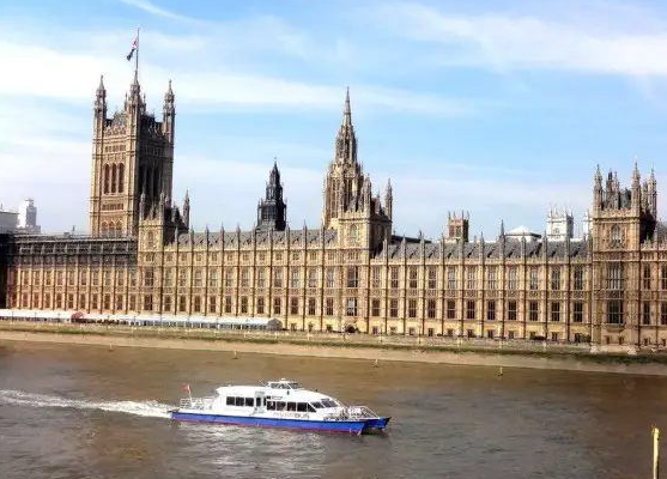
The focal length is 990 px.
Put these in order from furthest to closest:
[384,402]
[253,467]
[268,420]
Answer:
[384,402], [268,420], [253,467]

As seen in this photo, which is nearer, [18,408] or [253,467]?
[253,467]

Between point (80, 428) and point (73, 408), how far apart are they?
8.58 m

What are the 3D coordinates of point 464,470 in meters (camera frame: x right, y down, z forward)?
(5.78, 10.19, 43.65)

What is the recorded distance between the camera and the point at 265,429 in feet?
188

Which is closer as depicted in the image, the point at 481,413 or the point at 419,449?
the point at 419,449

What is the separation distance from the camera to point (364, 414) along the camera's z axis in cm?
5521

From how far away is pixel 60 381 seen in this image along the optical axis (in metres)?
81.5

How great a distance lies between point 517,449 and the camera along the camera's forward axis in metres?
48.6

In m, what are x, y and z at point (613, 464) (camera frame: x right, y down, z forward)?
(12.89, 10.33, 45.00)

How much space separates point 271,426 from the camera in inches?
2273

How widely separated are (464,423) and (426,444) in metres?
7.94

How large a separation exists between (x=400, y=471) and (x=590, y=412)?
23.5 m

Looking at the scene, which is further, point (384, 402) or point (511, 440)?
point (384, 402)

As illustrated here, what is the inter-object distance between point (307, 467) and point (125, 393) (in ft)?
104

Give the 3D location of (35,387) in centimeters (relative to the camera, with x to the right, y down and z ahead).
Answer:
(-2249, 1117, 7642)

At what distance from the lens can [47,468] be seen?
1716 inches

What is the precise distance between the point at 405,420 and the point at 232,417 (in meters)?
10.3

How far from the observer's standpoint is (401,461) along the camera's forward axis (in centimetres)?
4597

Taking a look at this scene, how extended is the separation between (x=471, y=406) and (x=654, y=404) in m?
13.4

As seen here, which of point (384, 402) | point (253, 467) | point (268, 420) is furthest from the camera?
point (384, 402)

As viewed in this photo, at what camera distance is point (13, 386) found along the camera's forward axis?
7696cm

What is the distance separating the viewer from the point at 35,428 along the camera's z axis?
54628mm
